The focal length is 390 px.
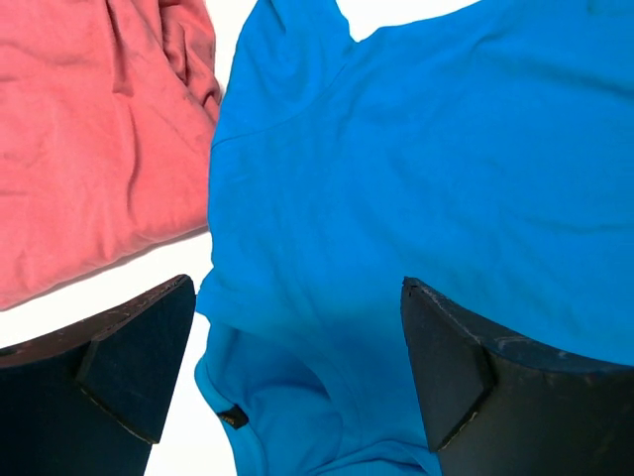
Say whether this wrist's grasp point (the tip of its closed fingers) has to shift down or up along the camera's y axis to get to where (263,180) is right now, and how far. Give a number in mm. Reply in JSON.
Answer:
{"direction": "up", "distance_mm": 59}

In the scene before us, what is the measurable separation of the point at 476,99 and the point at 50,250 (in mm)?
332

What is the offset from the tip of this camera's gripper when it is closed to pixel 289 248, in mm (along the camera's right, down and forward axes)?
(-9, -12, 128)

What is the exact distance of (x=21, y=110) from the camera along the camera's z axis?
28.6cm

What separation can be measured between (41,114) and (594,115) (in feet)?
1.28

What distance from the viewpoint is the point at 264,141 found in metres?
0.27

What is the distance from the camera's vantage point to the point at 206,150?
277 mm

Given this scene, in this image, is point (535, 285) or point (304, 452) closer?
point (535, 285)

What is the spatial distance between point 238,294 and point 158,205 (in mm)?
86

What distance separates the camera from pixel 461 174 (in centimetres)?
27.2

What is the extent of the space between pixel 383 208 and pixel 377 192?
12mm

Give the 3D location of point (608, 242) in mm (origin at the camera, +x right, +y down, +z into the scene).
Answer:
(197, 1, 253)

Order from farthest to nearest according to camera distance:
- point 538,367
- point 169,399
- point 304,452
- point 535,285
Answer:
point 304,452 > point 535,285 > point 169,399 > point 538,367

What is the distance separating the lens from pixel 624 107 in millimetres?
256

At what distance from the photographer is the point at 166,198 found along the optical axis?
0.28 meters

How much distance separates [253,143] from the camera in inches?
10.68

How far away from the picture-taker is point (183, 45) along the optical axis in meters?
0.29

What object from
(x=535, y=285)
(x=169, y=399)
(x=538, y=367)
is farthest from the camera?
(x=535, y=285)

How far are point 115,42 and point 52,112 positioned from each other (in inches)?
2.86

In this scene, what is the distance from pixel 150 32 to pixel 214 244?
151 mm

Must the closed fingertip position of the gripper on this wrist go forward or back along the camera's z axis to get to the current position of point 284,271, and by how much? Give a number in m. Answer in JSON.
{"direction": "forward", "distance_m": 0.125}

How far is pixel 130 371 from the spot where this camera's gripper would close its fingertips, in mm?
67

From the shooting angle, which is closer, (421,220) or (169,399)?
(169,399)

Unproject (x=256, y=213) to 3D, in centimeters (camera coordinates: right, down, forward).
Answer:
(-3.7, -1.9, 27.1)

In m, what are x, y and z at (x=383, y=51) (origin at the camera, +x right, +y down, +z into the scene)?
(0.054, -0.139, 0.281)

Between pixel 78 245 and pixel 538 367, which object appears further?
pixel 78 245

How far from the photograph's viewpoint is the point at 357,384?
0.27 meters
